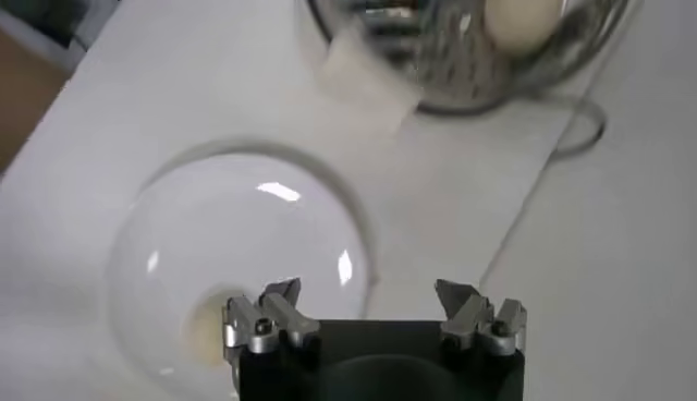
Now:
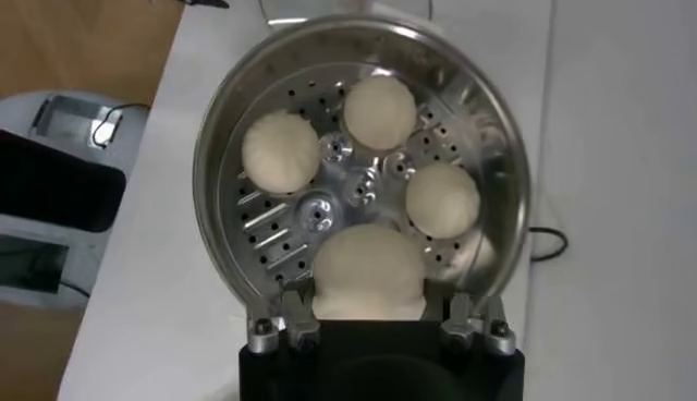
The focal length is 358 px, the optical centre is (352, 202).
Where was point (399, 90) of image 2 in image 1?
out of view
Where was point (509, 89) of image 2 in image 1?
out of view
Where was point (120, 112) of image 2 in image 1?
out of view
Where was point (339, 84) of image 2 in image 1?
out of view
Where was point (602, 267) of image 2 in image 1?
[620, 173]
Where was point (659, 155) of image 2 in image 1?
out of view
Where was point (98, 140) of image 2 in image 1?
out of view
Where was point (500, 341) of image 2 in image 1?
on the gripper
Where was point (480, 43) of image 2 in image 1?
out of view
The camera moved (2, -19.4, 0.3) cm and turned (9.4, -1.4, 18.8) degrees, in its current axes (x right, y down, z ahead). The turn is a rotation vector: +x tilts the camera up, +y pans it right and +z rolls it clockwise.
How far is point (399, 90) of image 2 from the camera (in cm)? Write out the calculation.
Same point in image 1: out of view, so can't triangulate
Estimated depth ~ 35.1 cm
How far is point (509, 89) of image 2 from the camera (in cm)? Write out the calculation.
Same point in image 1: out of view, so can't triangulate
Estimated depth ~ 59.2 cm
